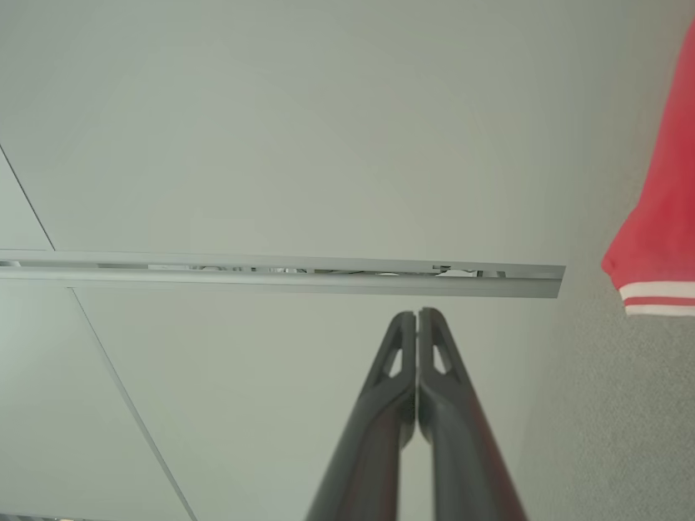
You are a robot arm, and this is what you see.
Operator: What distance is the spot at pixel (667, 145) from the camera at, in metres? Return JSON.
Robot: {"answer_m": 0.147}
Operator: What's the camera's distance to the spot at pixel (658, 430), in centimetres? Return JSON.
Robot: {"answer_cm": 22.8}
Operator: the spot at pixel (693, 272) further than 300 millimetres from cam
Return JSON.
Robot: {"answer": false}
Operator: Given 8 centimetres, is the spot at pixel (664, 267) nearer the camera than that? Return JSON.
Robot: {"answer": false}
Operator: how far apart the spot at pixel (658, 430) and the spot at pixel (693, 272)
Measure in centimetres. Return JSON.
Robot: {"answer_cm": 15.4}
